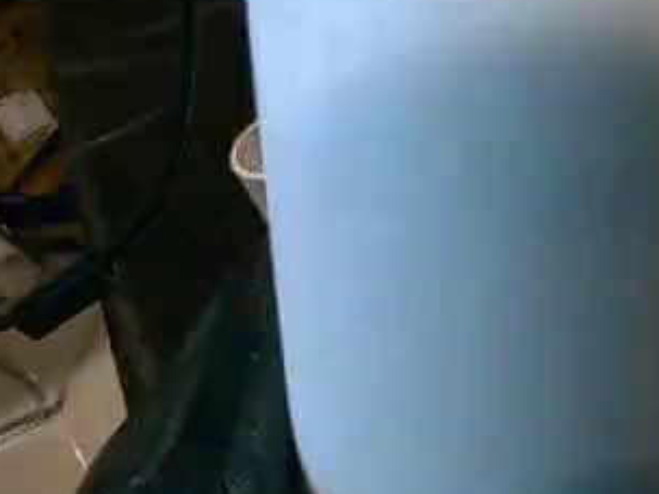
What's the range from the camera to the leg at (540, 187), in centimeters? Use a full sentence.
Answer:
In camera coordinates, the leg at (540, 187) has a depth of 5.2 centimeters.
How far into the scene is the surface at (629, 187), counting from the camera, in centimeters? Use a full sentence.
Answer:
The camera is separated from the surface at (629, 187) by 5.2 centimeters.
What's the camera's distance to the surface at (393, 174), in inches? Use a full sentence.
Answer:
The estimated depth of the surface at (393, 174) from the camera is 2.1 inches.
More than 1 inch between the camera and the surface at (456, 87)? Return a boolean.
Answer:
True
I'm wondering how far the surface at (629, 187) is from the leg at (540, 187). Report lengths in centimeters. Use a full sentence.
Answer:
The vector from the leg at (540, 187) to the surface at (629, 187) has a length of 0.6 centimeters.
